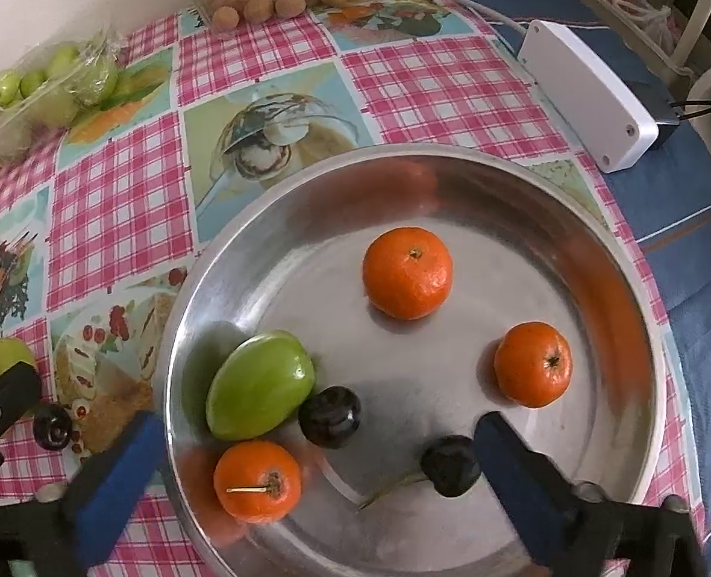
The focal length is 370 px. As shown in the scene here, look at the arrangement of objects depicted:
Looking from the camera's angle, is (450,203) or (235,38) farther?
(235,38)

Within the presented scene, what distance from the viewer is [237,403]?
13.7 cm

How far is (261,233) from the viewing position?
0.536ft

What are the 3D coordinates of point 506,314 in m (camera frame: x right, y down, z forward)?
(0.075, 0.012, 0.172)

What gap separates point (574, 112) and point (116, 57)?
366 millimetres

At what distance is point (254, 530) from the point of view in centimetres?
13.6

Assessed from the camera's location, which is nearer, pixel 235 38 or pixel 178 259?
pixel 178 259

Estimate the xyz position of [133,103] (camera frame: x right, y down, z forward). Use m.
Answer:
(-0.175, -0.155, 0.234)

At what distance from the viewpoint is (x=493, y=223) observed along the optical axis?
7.01 inches

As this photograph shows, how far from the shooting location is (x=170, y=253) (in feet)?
0.630

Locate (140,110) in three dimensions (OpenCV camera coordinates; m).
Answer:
(-0.163, -0.144, 0.230)

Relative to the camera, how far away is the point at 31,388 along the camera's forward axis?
10.5 centimetres

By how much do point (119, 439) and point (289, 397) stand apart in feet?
0.235

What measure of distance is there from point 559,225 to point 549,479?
12.8 centimetres

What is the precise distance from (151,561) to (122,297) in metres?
0.155

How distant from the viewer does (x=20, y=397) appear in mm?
96

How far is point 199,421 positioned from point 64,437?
10.1cm

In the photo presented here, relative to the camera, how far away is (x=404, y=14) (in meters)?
0.251

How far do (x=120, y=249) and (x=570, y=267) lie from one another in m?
0.256

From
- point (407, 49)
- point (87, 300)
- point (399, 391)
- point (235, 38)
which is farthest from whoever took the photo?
point (235, 38)

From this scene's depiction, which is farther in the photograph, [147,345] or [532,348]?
[147,345]

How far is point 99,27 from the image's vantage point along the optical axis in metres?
0.247

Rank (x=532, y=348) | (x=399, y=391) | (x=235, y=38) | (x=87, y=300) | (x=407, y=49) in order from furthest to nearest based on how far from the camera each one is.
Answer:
(x=235, y=38) → (x=407, y=49) → (x=87, y=300) → (x=399, y=391) → (x=532, y=348)
